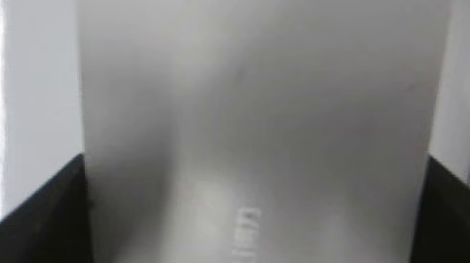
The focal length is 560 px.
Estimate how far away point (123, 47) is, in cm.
9.2
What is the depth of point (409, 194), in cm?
10.3
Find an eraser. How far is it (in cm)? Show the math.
Pixel: (263, 101)
Opposite edges: (84, 121), (431, 121)
Size in the image = 431 - 84 = 347 px
Physical size ≈ 6.0 cm
Depth = focal length * physical size / size in the image = 560 * 6.0 / 347 = 9.7 cm
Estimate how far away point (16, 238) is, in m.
0.083
